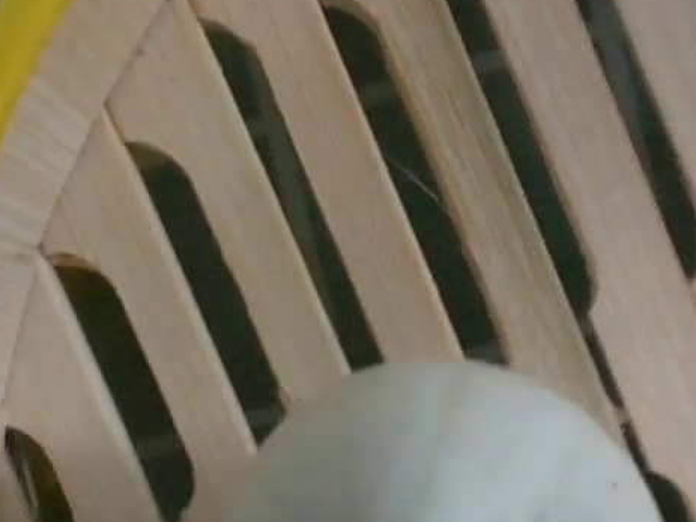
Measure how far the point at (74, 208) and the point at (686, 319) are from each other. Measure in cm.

They're about 7.8 cm apart.

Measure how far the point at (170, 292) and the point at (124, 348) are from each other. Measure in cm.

They're about 1.0 cm apart.

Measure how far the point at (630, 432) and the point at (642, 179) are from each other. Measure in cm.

They're about 3.2 cm apart.

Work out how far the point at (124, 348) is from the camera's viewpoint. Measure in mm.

Roughly 171 mm from the viewpoint.

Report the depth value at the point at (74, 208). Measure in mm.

I'd estimate 170 mm.

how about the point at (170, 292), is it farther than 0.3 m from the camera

nope

